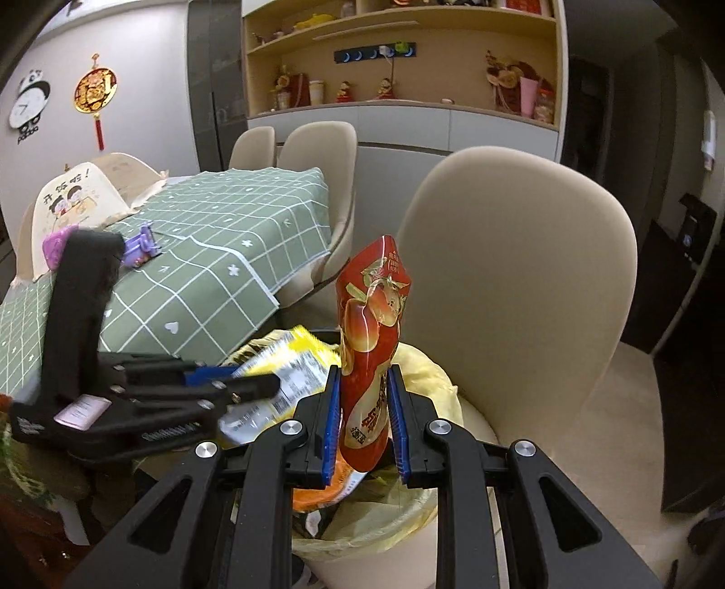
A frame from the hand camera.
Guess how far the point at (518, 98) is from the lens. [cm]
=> Around 81.7 cm.
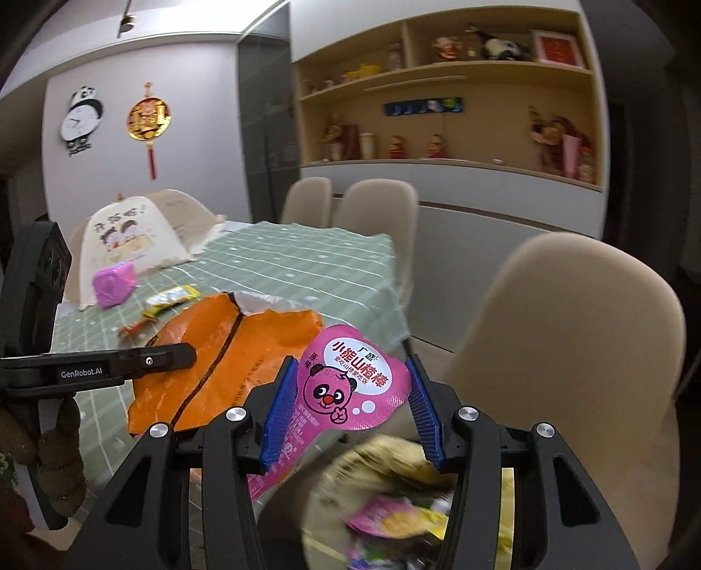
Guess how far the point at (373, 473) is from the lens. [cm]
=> Around 24.2 cm.
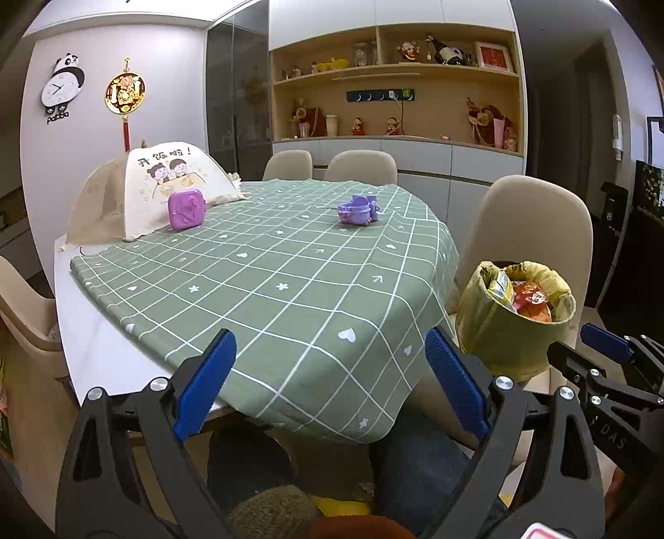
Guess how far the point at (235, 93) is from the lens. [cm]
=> Around 168.3 cm.
